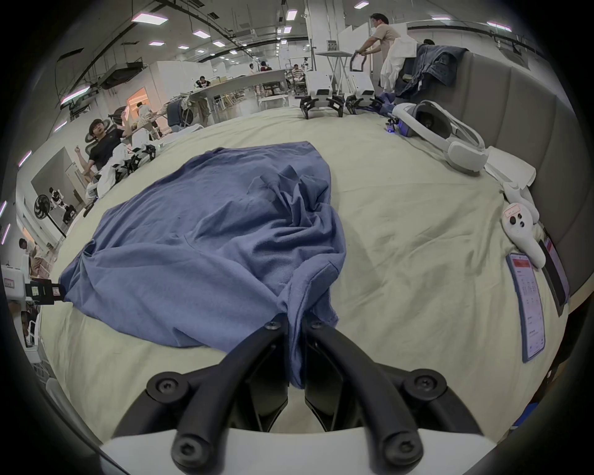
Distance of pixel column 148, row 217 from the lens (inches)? 10.1 in.
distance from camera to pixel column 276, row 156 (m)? 0.289 m.
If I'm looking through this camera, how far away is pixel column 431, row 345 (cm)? 10.2 cm.
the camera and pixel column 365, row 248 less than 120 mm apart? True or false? False.
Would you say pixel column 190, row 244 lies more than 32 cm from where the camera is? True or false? False.
